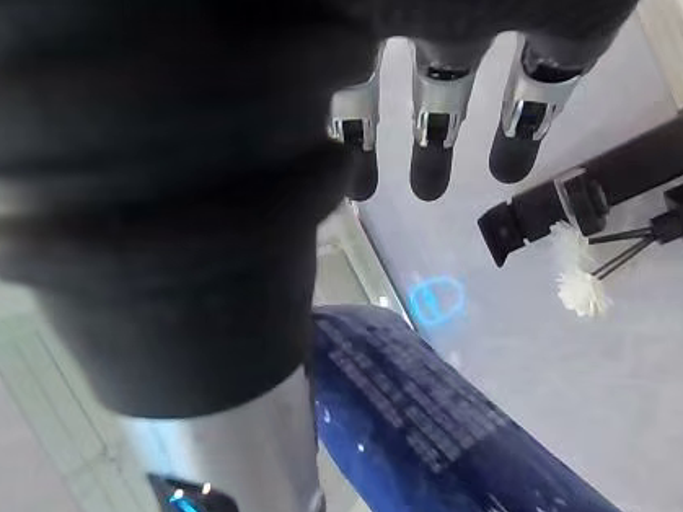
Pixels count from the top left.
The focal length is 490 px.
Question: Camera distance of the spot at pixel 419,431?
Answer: Looks like 9.5 centimeters.

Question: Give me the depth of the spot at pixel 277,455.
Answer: It's 6.6 centimeters away.

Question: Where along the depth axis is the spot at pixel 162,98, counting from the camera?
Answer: Roughly 4.8 centimeters from the viewpoint.

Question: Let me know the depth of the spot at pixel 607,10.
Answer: That's 6.9 centimeters.

